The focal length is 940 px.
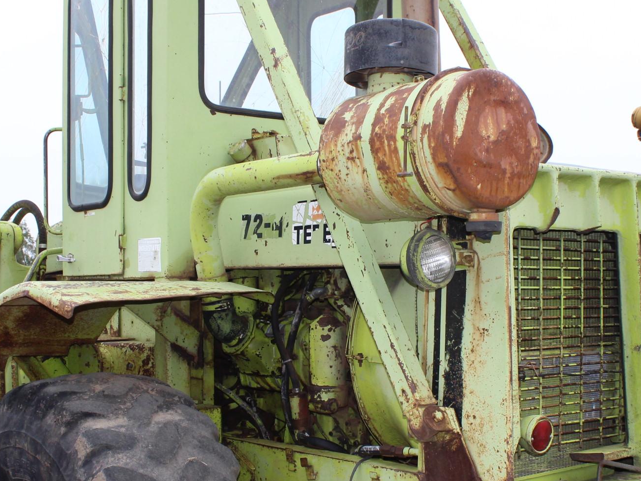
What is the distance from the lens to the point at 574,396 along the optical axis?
3190mm

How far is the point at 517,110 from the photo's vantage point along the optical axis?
248cm

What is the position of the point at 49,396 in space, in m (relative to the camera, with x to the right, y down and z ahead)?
(-0.86, 0.50, 2.99)

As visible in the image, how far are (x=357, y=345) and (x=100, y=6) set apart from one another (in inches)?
75.5

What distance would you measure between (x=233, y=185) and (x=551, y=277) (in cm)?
111

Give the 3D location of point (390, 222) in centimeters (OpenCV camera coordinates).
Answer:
(22, -6, 296)

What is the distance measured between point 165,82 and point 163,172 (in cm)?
34

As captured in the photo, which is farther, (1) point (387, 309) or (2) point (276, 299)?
(2) point (276, 299)

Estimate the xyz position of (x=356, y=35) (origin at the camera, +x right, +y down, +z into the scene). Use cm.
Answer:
(10, -59, 277)

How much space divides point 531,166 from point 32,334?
1.89 meters

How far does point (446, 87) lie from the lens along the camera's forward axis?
2.39m

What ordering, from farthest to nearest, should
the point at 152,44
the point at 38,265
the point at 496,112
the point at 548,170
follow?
the point at 38,265, the point at 152,44, the point at 548,170, the point at 496,112

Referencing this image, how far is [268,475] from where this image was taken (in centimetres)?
337

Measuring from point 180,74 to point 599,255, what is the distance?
5.50ft

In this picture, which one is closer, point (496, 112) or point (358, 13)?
point (496, 112)

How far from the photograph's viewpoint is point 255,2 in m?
3.30

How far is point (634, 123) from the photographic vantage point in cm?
668

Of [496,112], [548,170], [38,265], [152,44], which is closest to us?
[496,112]

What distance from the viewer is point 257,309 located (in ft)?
11.6

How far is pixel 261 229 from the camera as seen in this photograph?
11.0ft

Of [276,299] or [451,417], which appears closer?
[451,417]

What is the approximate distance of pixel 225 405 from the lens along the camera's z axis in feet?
12.4

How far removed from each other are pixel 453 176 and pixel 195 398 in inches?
66.7
